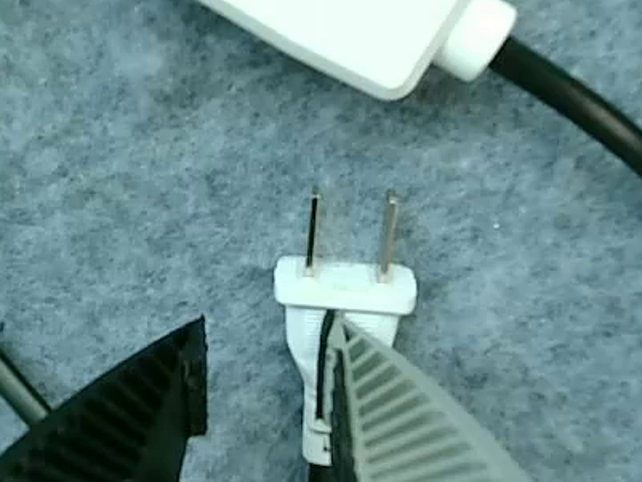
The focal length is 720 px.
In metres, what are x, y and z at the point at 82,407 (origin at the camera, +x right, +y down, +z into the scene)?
(-0.034, 0.024, 0.101)

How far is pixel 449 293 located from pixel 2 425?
0.106m

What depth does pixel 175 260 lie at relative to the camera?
155 millimetres

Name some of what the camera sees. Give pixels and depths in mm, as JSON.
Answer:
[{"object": "white two-prong plug", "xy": [345, 293], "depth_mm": 143}]

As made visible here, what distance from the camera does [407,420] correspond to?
102 millimetres

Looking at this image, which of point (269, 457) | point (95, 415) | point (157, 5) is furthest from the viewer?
point (269, 457)

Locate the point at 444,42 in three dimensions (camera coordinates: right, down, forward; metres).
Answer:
(0.021, -0.034, 0.125)

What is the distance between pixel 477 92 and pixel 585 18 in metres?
0.024

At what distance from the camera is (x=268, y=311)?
15.6 centimetres

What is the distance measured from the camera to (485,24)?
0.406 ft

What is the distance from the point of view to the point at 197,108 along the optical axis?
146 mm

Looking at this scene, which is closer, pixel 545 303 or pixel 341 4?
pixel 341 4

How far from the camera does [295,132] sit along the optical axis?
0.146 meters

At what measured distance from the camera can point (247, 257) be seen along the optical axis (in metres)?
0.154

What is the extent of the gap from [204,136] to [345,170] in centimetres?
3.0

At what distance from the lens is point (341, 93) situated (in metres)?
0.144

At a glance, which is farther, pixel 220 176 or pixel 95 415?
pixel 220 176

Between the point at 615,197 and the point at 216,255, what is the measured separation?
80mm
